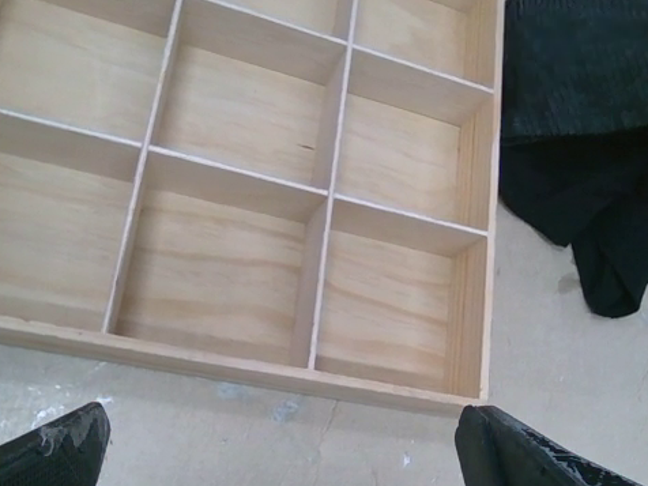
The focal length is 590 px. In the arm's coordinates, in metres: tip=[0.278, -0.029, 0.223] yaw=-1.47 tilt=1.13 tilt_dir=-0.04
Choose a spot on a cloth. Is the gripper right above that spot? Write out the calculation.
Cloth: at (647, 116)
Where the gripper would land: (208, 456)
Error right in the picture ≈ 0.269 m
Error up in the picture ≈ 0.221 m
Picture right, in the arm's axes = (cos(yaw), sin(yaw)) = (cos(-1.47), sin(-1.47)) = (0.101, -0.995)
Picture up, in the arm's axes = (-sin(yaw), cos(yaw)) = (0.995, 0.101)
Move = error right × picture right + error up × picture up = 0.269 × (0.101, -0.995) + 0.221 × (0.995, 0.101) = (0.247, -0.245) m
Target = tip + move = (0.278, -0.029) + (0.247, -0.245) = (0.525, -0.274) m
Length of the move = √(0.247² + (-0.245)²) = 0.348 m
Lined up (within 0.02 m)? 0.348 ≥ 0.02, so no
